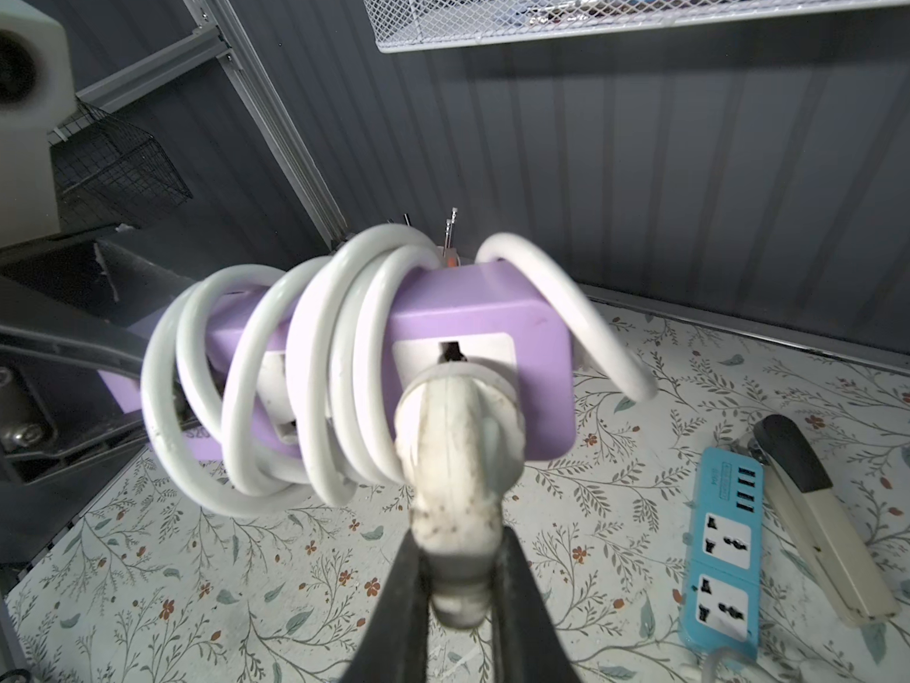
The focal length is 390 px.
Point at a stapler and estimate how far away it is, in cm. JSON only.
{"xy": [814, 509], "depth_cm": 32.0}
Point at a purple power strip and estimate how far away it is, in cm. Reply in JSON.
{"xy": [469, 322], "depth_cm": 10.2}
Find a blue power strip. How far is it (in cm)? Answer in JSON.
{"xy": [723, 541], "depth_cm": 33.7}
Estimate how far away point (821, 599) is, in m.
0.322
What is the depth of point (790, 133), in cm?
35.4
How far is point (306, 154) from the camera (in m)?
0.769
